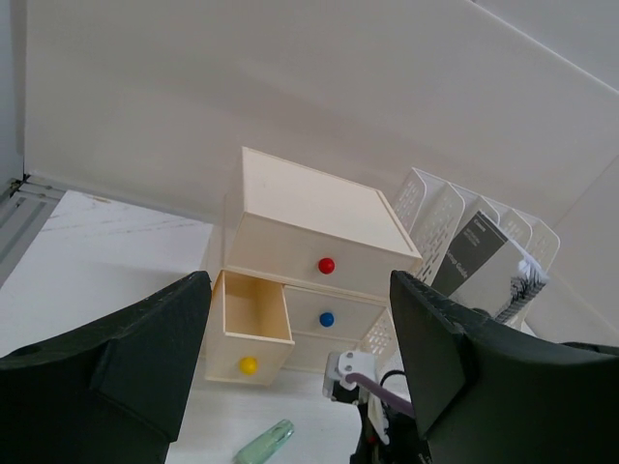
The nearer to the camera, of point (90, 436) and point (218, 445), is point (90, 436).
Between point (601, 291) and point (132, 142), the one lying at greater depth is point (601, 291).
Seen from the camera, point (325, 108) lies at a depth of 27.4 in.
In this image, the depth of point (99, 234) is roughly 24.1 in.
